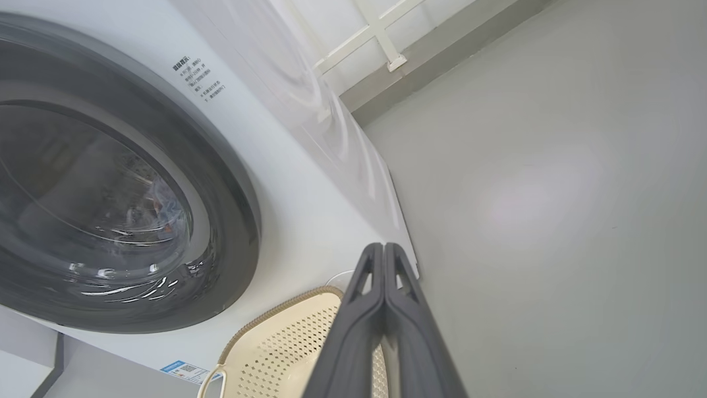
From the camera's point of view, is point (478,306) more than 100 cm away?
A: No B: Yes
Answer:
A
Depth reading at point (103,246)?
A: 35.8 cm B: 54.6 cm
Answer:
B
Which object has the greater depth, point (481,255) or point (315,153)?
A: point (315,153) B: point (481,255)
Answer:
B
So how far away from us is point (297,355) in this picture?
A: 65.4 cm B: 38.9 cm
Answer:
A
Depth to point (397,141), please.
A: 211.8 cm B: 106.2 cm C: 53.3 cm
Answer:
B
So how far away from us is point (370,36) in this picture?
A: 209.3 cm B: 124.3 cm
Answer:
B
